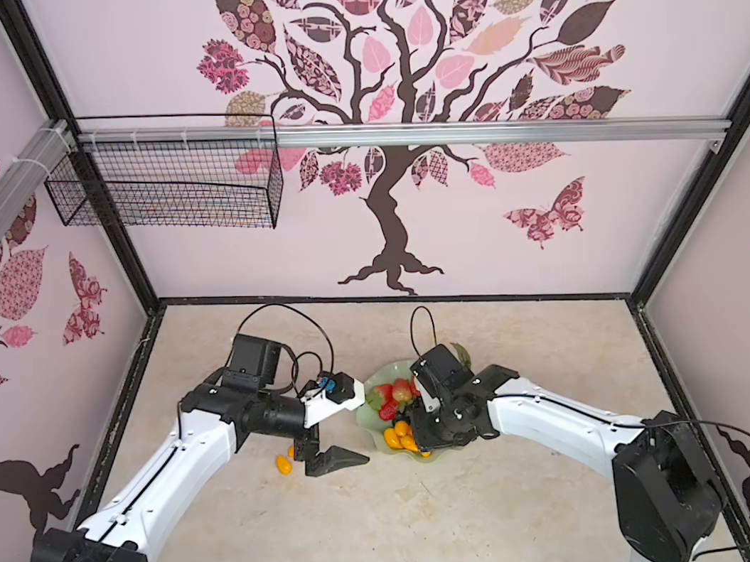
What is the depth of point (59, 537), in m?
0.429
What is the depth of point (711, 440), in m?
1.047
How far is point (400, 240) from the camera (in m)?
1.168
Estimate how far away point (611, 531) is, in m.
0.888
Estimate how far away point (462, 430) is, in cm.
76.2
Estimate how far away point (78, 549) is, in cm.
44.3
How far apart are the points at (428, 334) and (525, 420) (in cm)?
57.5
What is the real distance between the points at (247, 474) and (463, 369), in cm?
46.9
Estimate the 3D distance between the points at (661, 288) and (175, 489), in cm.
116.1
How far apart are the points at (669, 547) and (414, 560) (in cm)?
45.8
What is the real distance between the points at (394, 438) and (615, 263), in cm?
71.5
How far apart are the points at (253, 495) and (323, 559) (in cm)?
17.2
